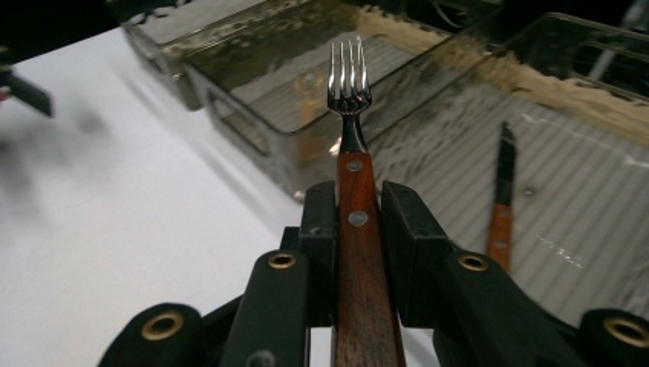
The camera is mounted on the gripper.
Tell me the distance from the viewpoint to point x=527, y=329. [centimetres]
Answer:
5.0
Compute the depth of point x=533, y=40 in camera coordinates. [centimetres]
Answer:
30.1
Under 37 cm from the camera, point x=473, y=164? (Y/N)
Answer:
Y
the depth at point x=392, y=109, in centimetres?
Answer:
27.4
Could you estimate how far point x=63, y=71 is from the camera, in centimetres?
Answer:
43.7
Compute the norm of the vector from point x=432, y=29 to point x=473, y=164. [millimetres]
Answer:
190
